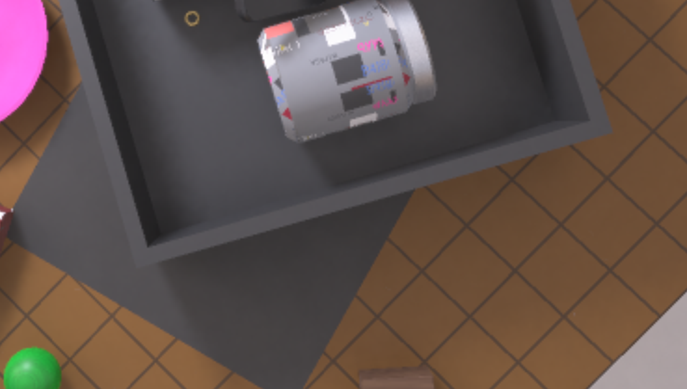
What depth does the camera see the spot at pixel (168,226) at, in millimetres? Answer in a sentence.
Measured from the camera, the spot at pixel (168,226) is 663 mm away.

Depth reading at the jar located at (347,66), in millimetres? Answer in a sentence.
As far as I can tell, the jar located at (347,66) is 586 mm from the camera.

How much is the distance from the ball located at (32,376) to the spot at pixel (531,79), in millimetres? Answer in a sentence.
The straight-line distance between the ball located at (32,376) and the spot at pixel (531,79) is 393 mm.

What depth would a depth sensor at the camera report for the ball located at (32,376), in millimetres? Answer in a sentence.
The ball located at (32,376) is at a depth of 629 mm.

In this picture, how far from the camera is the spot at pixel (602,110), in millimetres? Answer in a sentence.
Seen from the camera, the spot at pixel (602,110) lies at a depth of 605 mm.

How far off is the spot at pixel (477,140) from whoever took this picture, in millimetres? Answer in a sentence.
The distance from the camera to the spot at pixel (477,140) is 674 mm.

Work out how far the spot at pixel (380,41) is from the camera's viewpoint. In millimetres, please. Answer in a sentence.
As far as I can tell, the spot at pixel (380,41) is 587 mm from the camera.

